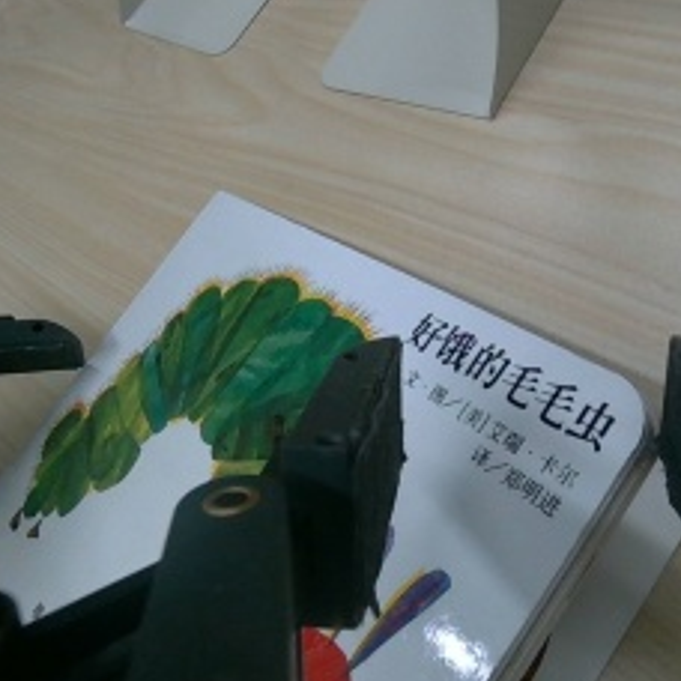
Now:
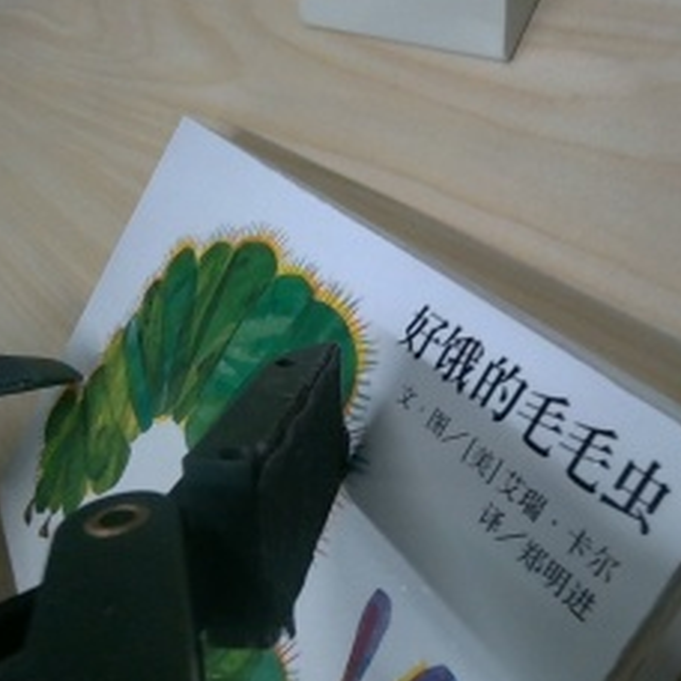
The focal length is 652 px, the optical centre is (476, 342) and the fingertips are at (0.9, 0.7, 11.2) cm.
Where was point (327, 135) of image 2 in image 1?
[343, 165]
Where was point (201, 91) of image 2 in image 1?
[227, 130]
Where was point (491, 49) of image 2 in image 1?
[479, 111]
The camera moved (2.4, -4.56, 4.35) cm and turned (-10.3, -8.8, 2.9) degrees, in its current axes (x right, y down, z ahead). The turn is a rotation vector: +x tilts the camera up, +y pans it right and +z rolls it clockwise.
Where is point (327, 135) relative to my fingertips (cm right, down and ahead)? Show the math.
Match in image 1: (343, 165)
Lens distortion: small
With the camera's turn undone = (343, 165) rotated by (10.3, 8.8, -2.9) degrees = (428, 41)
Parallax in x = 428 - 327 = 101 px
Pixels from centre = 428 - 476 = -48 px
Depth = (focal length * move right - pixels from centre * move ahead) / parallax = (652 * 2.4 - (-48) * 4.35) / 101 = (1564.8 - (-208.8)) / 101 = 1773.6 / 101 = 17.6 cm
Right of the camera = (x - centre x) * depth / focal length = (327 - 476) * 17.6 / 652 = -4.0 cm
Down from the camera = (y - centre y) * depth / focal length = (135 - 342) * 17.6 / 652 = -5.6 cm
From the fingertips = (right, down, depth) - fingertips = (-4.0, -5.6, 17.6) - (0.9, 0.7, 11.2) = (-4.9, -6.3, 6.4) cm
Would the fingertips close on that exact spot? no
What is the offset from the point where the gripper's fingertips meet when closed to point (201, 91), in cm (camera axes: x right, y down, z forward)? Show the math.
Match in image 1: (227, 130)
Lens distortion: small
With the camera's turn undone = (227, 130) rotated by (10.3, 8.8, -2.9) degrees = (309, 16)
Parallax in x = 309 - 201 = 108 px
Pixels from centre = 309 - 476 = -167 px
Depth = (focal length * move right - pixels from centre * move ahead) / parallax = (652 * 2.4 - (-167) * 4.35) / 108 = (1564.8 - (-726.45)) / 108 = 2291.25 / 108 = 21.2 cm
Right of the camera ~ -9.0 cm
Down from the camera ~ -8.3 cm
From the fingertips = (right, down, depth) - fingertips = (-9.0, -8.3, 21.2) - (0.9, 0.7, 11.2) = (-9.9, -9.0, 10.0) cm
Would the fingertips close on that exact spot? no
